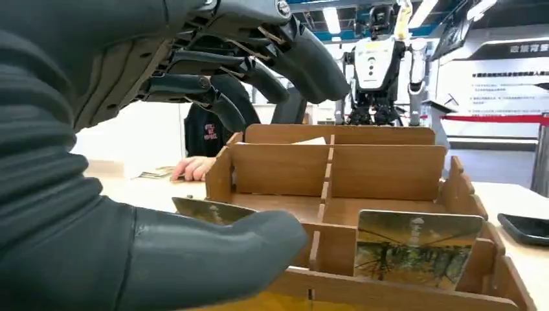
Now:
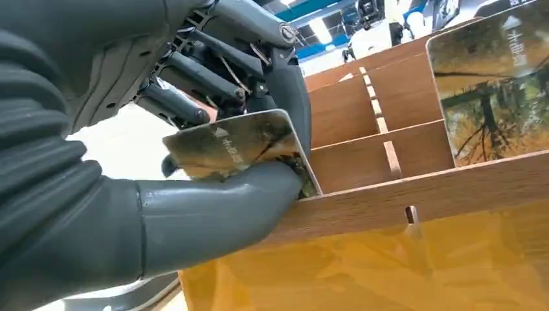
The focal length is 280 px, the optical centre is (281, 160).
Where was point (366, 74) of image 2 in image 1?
[332, 147]
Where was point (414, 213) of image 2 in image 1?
[313, 293]
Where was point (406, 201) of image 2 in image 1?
[311, 285]
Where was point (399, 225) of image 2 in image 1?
[302, 298]
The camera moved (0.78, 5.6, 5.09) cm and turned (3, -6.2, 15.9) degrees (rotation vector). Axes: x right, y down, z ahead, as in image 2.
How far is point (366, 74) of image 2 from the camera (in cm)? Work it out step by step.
Match in image 1: (332, 147)
Lens distortion: small
Without the rotation = (332, 147) rotated by (-3, 6.2, -15.9) degrees = (360, 143)
Disparity in y = 143 - 74 = 69 px
Pixels from centre = 143 - 160 = -17 px
Depth = (focal length * move down - pixels from centre * move ahead) / disparity = (280 * 5.6 - (-17) * 5.09) / 69 = (1568 - (-86.53)) / 69 = 1654.53 / 69 = 24.0 cm
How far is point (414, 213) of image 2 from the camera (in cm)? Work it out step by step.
Match in image 1: (313, 293)
Lens distortion: small
Without the rotation = (313, 293) rotated by (-3, 6.2, -15.9) degrees = (385, 296)
Disparity in y = 296 - 213 = 83 px
Pixels from centre = 296 - 160 = 136 px
Depth = (focal length * move down - pixels from centre * move ahead) / disparity = (280 * 5.6 - 136 * 5.09) / 83 = (1568 - 692.24) / 83 = 875.76 / 83 = 10.6 cm
